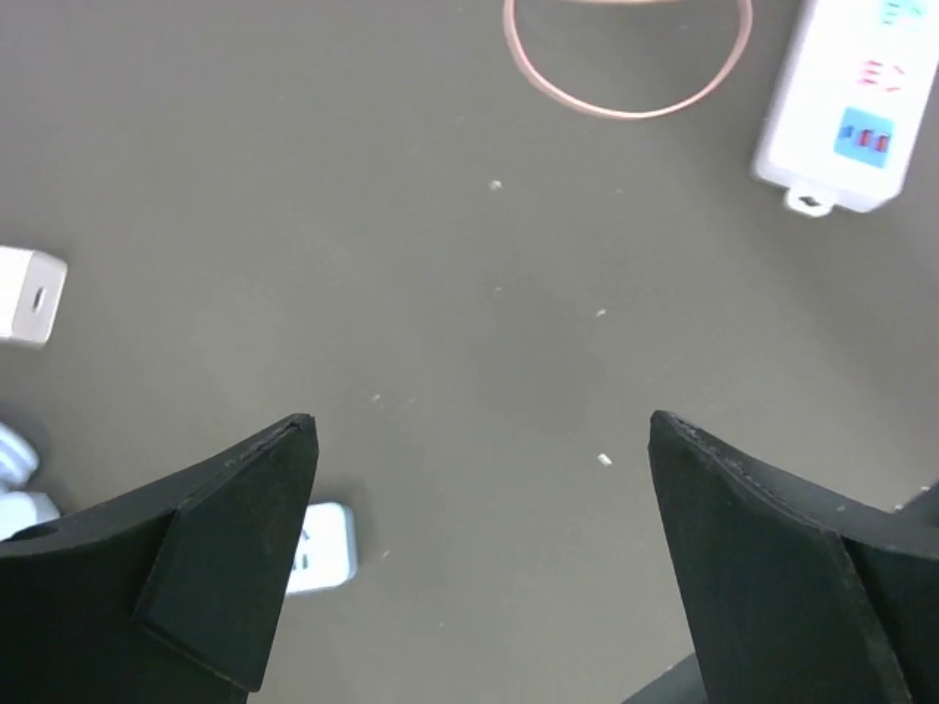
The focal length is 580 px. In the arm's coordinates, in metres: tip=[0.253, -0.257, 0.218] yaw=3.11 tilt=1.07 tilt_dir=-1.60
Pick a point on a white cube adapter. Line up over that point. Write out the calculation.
White cube adapter: at (31, 275)
Where the gripper would land: (488, 449)
Gap right in the image ≈ -0.274 m
Gap up in the image ≈ 0.103 m
Image right, in the arm's axes = (cos(yaw), sin(yaw)) = (cos(3.11), sin(3.11)) = (-1.000, 0.032)
Image up, in the arm's axes = (-sin(yaw), cos(yaw)) = (-0.032, -1.000)
Move = gap right × image right + gap up × image up = -0.274 × (-1.000, 0.032) + 0.103 × (-0.032, -1.000) = (0.271, -0.112) m
New position = tip + move = (0.253, -0.257) + (0.271, -0.112) = (0.524, -0.369) m
Length of the move = √(0.271² + (-0.112)²) = 0.293 m
Lined up before moving (within 0.02 m)? 0.293 ≥ 0.02, so no
